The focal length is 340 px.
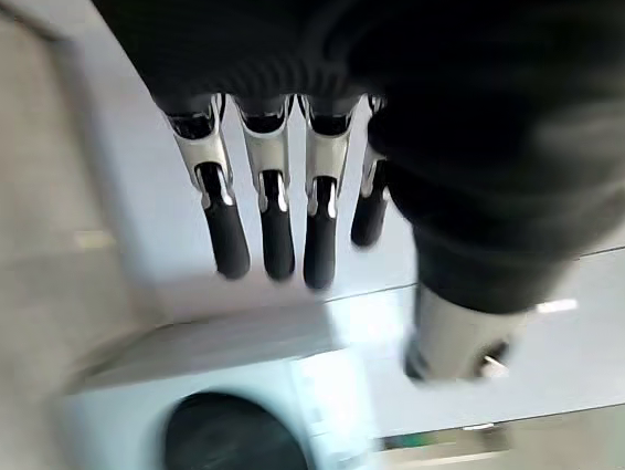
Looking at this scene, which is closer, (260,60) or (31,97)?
(260,60)

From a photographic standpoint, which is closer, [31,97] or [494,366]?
[494,366]

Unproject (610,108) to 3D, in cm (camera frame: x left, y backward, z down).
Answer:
(-3.8, -4.5, -1.6)

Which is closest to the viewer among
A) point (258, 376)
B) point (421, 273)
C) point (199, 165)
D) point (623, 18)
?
point (623, 18)

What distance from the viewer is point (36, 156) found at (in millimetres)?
881

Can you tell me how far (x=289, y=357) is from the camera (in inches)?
29.78

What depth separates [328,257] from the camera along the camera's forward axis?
150mm

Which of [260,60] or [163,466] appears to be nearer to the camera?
[260,60]

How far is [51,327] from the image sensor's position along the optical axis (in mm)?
805

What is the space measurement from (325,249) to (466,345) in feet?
0.203

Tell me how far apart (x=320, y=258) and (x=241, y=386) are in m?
0.712

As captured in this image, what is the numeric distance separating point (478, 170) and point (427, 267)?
3.5cm

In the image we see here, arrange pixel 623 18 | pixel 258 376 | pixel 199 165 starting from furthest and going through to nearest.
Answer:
1. pixel 258 376
2. pixel 199 165
3. pixel 623 18

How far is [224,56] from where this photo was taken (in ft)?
0.176

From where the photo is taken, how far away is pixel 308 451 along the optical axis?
30.23 inches

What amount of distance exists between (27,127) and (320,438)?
1.057m

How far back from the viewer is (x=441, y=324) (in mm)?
102

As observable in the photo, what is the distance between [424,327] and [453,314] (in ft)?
0.055

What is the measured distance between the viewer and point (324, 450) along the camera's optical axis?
766mm

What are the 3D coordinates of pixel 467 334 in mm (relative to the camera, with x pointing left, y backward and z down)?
(-47, -103, 30)

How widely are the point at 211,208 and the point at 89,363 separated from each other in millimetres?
935

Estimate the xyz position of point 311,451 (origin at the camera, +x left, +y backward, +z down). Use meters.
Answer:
(0.002, -0.768, 0.502)

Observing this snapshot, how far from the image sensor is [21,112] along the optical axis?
0.865 metres
